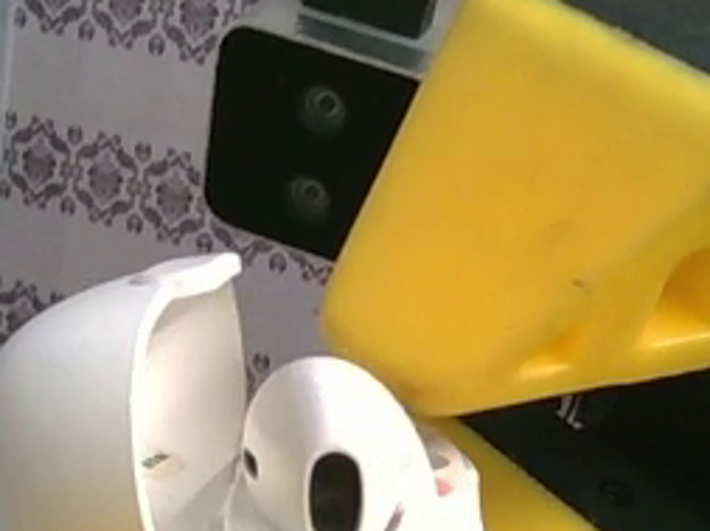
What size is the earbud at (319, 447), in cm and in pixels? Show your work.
True size ≈ 1.3 cm
Edge pixels: (265, 385), (389, 526)
Size in the image = √((389 − 265)² + (526 − 385)²) = 188 px
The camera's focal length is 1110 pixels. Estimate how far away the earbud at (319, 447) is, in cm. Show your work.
Depth = focal length × true size / size in the image = 1110 × 1.3 / 188 = 7.7 cm
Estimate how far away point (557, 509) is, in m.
0.158
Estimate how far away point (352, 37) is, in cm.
19.1
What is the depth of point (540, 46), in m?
0.096
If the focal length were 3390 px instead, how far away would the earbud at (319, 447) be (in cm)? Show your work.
Depth = focal length × true size / size in the image = 3390 × 1.3 / 188 = 23.4 cm
